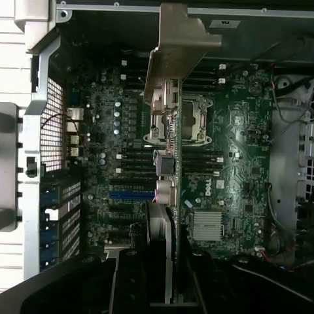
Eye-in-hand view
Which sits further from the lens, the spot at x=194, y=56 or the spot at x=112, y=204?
It's the spot at x=112, y=204.
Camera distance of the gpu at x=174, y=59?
Depth: 112 mm.
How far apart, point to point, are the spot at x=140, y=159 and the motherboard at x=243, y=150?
Looks like 157 mm.
